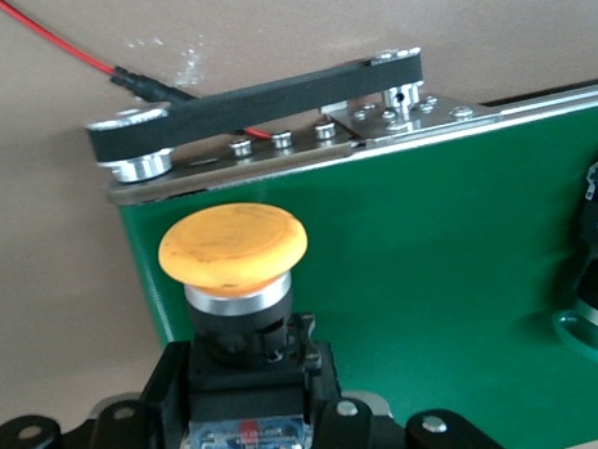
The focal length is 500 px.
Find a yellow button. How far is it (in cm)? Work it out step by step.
Pixel: (226, 250)
Opposite edges: (160, 250), (305, 250)
Apparent size = 305 - 160 = 145 px
Actual size ≈ 3.7 cm
Depth = focal length * actual size / apparent size = 500 * 3.7 / 145 = 12.8 cm
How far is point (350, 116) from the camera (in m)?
0.181
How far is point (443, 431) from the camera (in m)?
0.105
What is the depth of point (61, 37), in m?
0.203
